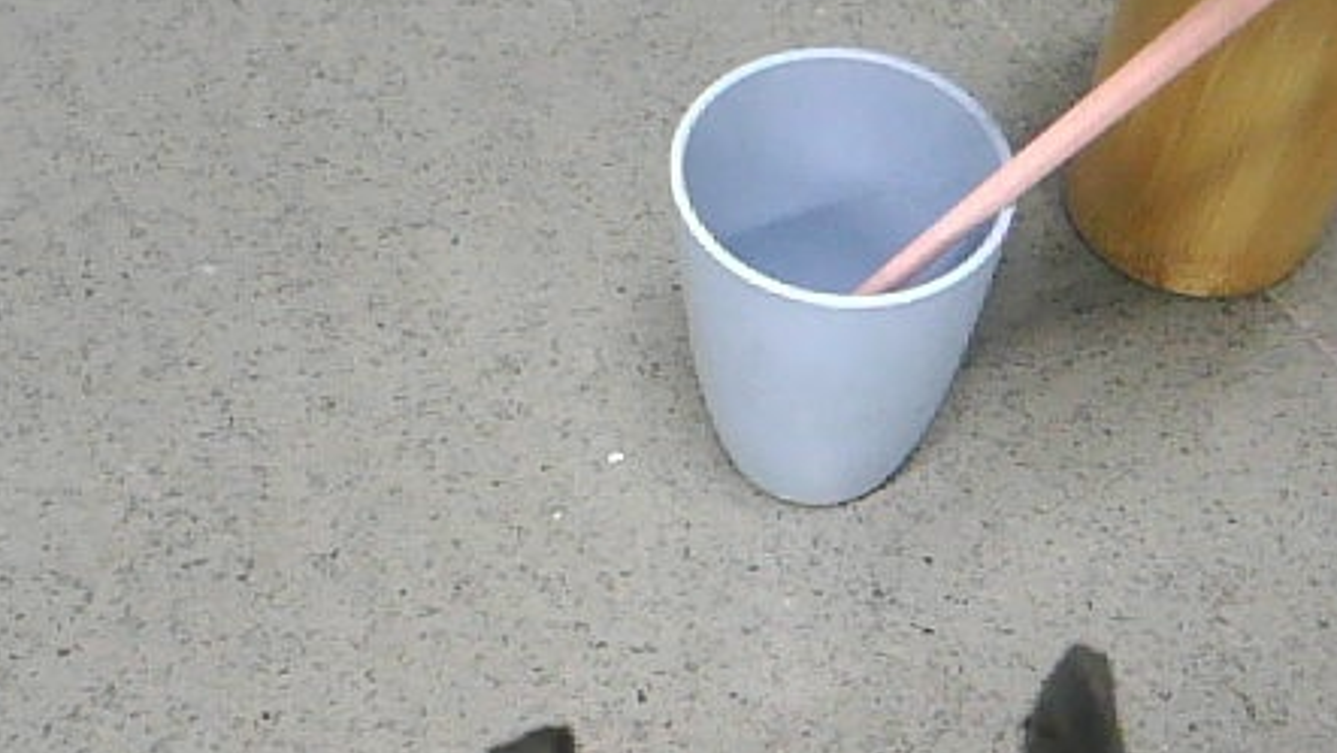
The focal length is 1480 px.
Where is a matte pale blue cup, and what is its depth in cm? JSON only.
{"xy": [815, 158], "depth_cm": 37.6}
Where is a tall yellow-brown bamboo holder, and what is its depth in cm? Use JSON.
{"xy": [1211, 192], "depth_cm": 42.6}
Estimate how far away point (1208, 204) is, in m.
0.429
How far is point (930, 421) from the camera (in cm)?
39.9
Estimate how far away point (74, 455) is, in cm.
40.2
